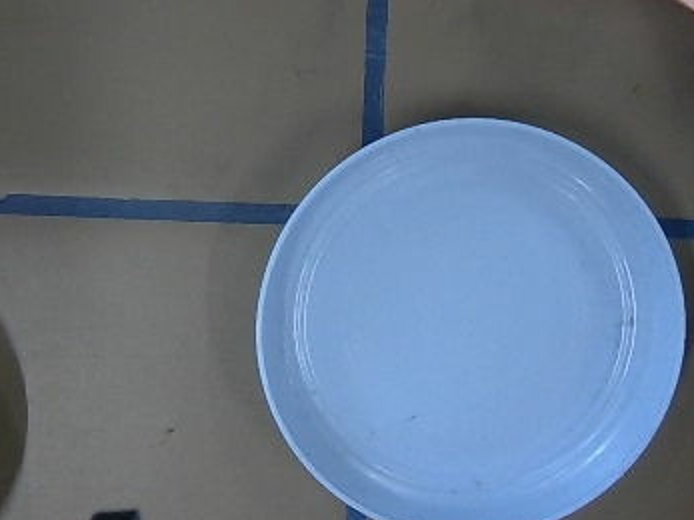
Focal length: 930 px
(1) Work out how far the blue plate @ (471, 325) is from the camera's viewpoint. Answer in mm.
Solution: 459 millimetres
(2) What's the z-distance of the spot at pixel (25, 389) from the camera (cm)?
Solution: 46.5 centimetres
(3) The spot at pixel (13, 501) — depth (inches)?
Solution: 18.7 inches
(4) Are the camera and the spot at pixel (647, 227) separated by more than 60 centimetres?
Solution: Nope
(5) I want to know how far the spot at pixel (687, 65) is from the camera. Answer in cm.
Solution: 44.2 centimetres
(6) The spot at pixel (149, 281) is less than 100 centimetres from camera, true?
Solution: Yep
